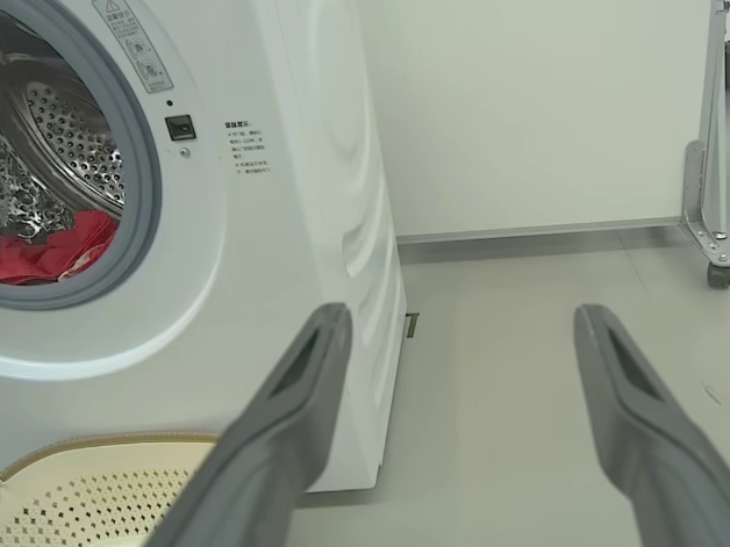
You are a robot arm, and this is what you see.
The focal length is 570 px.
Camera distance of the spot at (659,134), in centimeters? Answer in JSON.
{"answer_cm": 104.7}
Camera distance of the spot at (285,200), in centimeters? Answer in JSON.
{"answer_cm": 53.1}
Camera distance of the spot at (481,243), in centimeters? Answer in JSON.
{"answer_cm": 135.2}
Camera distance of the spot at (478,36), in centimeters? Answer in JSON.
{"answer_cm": 100.7}
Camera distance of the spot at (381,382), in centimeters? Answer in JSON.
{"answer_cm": 77.3}
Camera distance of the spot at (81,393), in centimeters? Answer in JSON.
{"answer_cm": 66.3}
